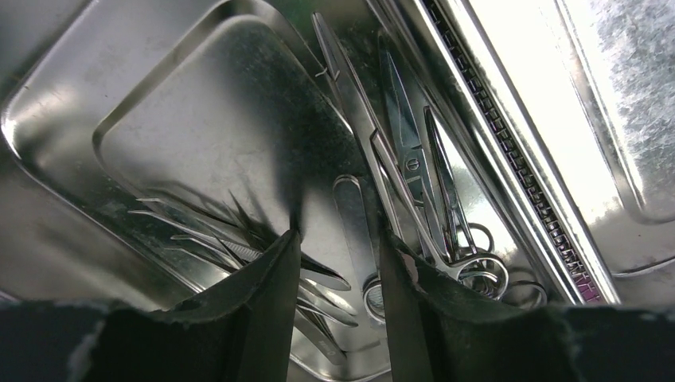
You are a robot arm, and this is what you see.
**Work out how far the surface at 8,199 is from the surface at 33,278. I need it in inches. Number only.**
1.3

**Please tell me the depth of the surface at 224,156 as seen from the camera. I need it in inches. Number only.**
5.3

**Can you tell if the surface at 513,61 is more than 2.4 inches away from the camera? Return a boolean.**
true

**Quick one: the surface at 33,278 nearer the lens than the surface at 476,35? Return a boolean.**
false

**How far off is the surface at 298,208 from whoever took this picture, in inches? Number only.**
5.8

